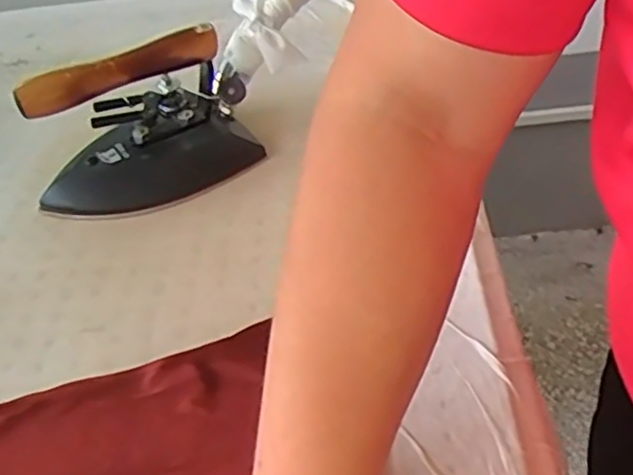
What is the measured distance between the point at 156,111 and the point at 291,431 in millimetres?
375

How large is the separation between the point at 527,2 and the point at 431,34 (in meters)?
0.04

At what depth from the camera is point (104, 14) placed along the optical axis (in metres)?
0.87

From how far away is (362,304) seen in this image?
12.16 inches

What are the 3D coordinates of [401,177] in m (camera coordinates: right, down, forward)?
(0.038, -0.027, 0.307)

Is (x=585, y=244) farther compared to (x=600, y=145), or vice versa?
(x=585, y=244)

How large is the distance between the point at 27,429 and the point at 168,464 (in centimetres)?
10.1

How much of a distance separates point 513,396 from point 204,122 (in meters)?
0.37

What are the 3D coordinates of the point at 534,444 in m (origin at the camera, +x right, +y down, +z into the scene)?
(0.129, 0.122, 0.408)

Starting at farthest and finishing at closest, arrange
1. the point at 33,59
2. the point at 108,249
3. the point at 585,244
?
the point at 585,244 → the point at 33,59 → the point at 108,249

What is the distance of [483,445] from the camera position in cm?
40.2

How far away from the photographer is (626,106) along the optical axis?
317 mm

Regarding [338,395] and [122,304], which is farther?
[122,304]

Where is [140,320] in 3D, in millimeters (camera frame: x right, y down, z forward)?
(-128, 61, 500)

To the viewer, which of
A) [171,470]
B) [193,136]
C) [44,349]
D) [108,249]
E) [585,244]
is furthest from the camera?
[585,244]

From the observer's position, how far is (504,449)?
39.8 centimetres

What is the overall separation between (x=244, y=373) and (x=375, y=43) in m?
0.24

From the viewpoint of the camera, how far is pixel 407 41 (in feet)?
0.93

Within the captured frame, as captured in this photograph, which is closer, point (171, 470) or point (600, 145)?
point (600, 145)

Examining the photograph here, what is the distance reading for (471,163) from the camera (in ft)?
1.06

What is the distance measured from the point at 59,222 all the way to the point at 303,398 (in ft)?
1.15

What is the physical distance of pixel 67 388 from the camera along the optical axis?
0.45 metres

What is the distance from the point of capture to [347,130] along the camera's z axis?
0.30m
